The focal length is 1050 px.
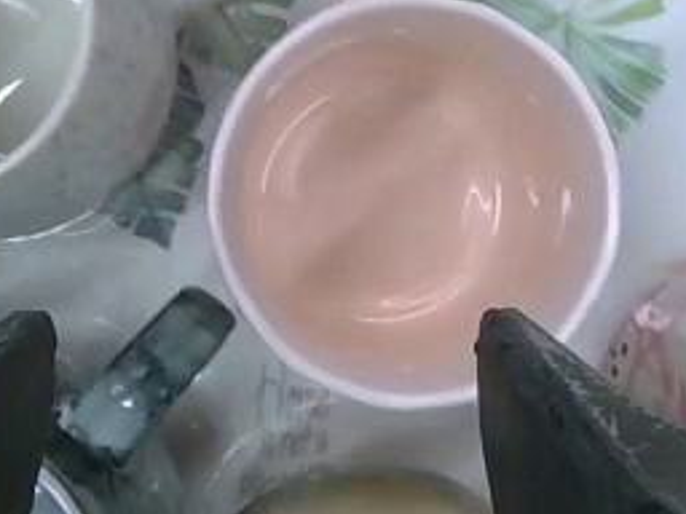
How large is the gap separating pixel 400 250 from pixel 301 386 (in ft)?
0.163

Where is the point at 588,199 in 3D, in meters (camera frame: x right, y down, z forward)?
(0.054, -0.013, 0.230)

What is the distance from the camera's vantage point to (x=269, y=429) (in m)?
0.312

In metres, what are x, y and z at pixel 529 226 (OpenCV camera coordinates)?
(0.047, -0.008, 0.264)

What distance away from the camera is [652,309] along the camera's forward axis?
11.73 inches

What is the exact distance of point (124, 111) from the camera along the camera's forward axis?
237mm

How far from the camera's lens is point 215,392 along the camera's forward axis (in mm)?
310

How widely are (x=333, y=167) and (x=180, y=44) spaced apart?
0.193 feet

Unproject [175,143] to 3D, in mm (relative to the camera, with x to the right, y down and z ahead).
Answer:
(-49, -34, 305)

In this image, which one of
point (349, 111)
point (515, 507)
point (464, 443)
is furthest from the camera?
point (464, 443)

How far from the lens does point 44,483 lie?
22.1cm

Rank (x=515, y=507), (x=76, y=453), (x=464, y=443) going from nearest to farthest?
(x=515, y=507)
(x=76, y=453)
(x=464, y=443)

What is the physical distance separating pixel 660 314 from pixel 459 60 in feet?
0.318

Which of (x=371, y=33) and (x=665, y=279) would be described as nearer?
(x=371, y=33)

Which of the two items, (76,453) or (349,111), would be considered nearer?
(76,453)

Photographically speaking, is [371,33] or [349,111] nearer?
[371,33]

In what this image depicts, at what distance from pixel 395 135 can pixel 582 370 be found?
7.24 inches

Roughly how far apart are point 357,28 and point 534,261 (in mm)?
72

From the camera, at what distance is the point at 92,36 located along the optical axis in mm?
217

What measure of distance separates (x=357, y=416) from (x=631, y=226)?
0.325 ft

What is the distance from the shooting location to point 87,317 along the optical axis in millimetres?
307

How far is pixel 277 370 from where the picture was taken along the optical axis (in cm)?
31.1

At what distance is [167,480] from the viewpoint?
10.42 inches
